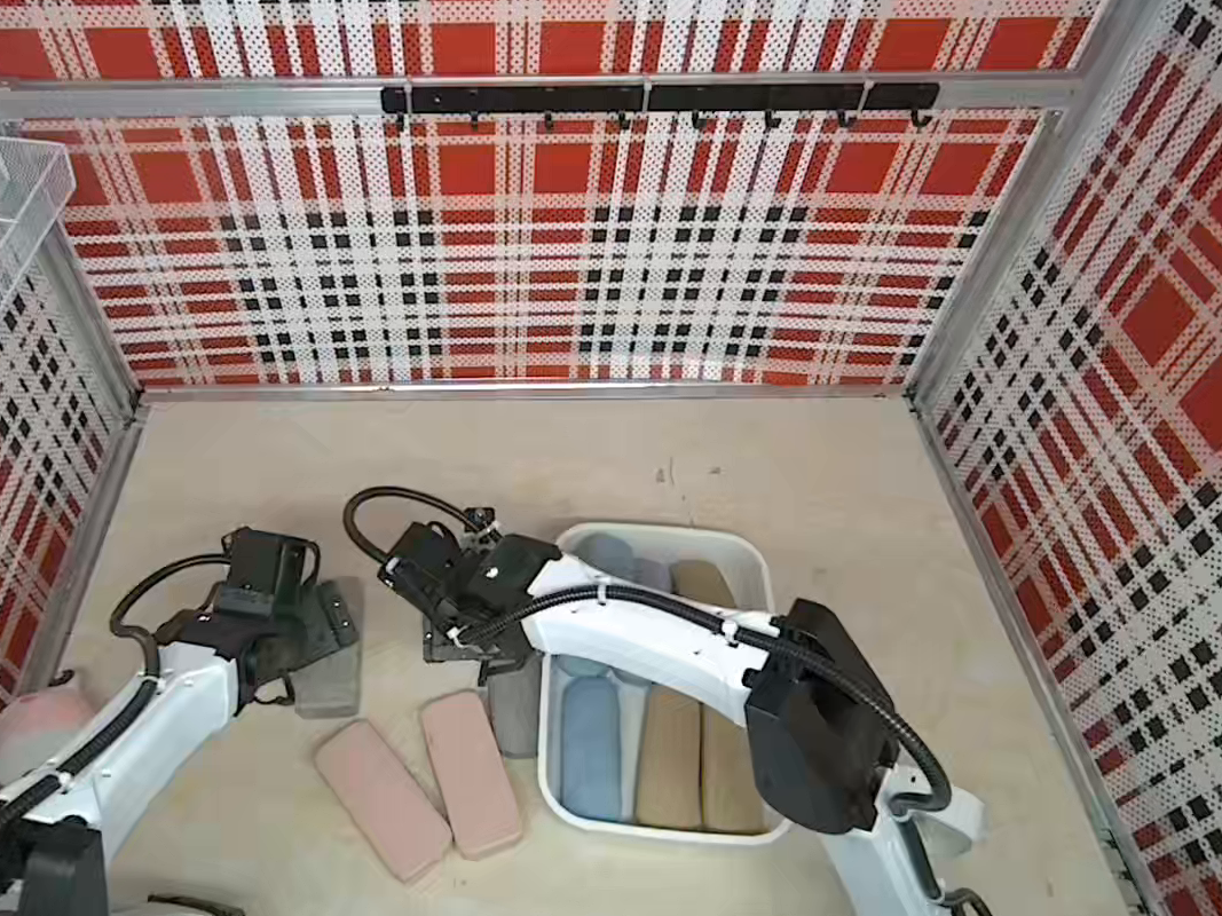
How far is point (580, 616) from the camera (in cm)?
59.3
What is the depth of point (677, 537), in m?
0.99
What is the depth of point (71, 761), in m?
0.47
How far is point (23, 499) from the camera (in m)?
1.02
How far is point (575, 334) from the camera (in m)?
1.24
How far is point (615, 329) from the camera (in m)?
1.23
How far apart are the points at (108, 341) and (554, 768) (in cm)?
84.0
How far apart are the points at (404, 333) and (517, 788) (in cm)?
66.5
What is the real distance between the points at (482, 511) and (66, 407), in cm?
65.8
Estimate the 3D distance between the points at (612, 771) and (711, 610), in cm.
36.4
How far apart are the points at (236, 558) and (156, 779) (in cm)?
21.0
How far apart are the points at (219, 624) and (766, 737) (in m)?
0.40
